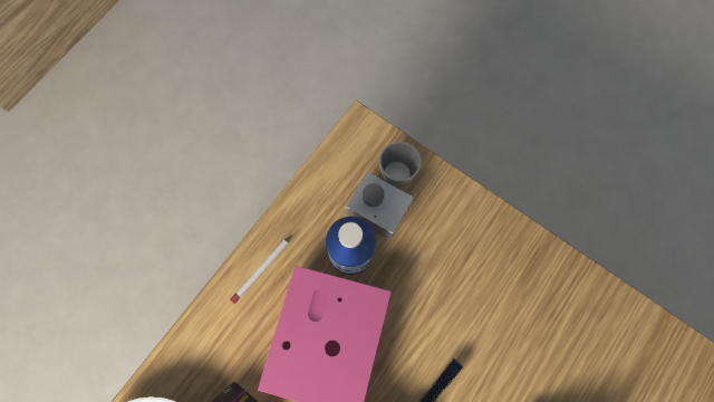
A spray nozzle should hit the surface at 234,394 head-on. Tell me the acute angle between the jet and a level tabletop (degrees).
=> 27
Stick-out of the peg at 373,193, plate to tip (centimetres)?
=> 1.6
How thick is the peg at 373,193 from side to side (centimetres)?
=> 3.1
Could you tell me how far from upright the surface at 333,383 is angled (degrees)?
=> 90
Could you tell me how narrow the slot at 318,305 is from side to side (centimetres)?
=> 2.0
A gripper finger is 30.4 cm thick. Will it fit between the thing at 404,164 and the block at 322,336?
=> No
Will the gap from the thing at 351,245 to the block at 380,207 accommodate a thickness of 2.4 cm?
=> No
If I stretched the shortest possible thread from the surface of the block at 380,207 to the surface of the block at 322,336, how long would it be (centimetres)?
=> 8.0
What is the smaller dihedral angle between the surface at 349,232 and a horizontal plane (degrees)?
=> 0
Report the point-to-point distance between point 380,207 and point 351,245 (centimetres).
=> 11.8
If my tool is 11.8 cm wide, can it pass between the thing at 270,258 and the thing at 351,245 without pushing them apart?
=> No
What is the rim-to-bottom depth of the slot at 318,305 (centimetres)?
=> 0.5
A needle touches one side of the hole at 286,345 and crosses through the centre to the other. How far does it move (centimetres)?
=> 1.2
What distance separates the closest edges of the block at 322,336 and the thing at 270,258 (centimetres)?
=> 4.0
